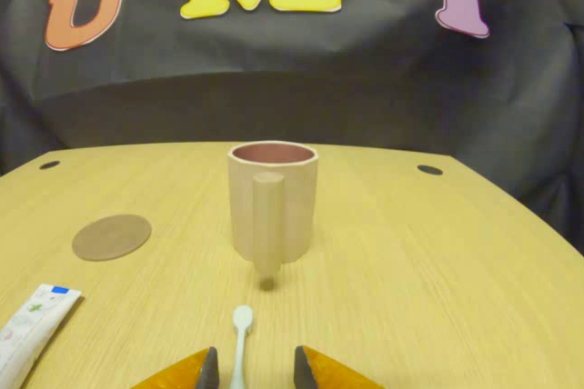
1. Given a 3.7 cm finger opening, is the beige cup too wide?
yes
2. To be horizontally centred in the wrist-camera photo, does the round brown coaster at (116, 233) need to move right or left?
right
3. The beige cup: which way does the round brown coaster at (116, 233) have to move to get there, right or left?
right
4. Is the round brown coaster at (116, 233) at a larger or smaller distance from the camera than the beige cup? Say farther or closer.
farther
